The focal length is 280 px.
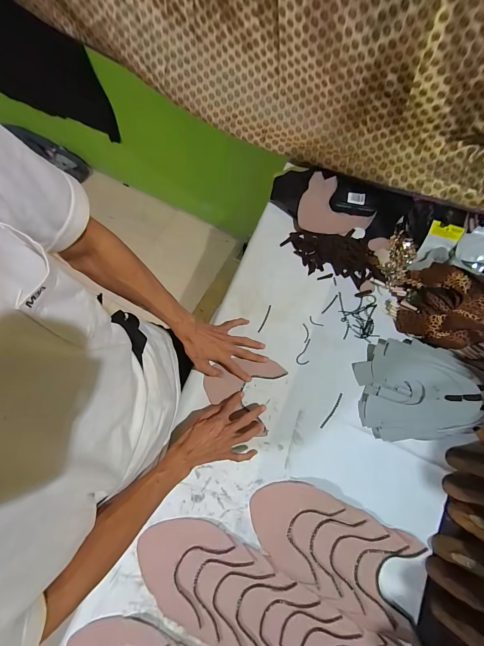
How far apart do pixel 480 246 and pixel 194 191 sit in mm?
1529

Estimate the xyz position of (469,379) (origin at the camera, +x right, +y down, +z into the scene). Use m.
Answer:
(0.446, 0.111, 0.550)

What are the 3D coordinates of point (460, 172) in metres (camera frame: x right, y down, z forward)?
(0.519, -0.357, 0.665)

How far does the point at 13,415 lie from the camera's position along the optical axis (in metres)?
0.19

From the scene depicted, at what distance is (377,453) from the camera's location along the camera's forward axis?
1.907 ft

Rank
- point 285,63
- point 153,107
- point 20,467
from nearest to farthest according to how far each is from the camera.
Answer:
point 20,467 < point 285,63 < point 153,107

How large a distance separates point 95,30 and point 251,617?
140.1 cm

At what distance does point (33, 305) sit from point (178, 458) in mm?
376

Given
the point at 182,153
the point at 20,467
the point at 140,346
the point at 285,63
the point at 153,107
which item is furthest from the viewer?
the point at 182,153

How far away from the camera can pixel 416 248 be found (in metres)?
0.66

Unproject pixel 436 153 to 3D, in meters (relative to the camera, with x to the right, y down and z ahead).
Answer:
(0.471, -0.412, 0.681)

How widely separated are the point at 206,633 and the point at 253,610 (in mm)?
92

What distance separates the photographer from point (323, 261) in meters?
0.69

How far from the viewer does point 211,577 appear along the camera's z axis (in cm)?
52.7

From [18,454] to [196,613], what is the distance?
552 millimetres

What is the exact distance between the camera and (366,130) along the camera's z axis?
69.8 centimetres

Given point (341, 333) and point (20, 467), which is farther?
point (341, 333)

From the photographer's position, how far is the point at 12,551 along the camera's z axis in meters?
0.20

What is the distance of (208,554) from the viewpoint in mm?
540

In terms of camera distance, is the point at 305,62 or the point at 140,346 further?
the point at 305,62

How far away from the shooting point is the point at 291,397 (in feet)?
2.03

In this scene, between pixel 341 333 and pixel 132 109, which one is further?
pixel 132 109

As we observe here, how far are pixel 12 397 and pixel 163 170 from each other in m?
1.81
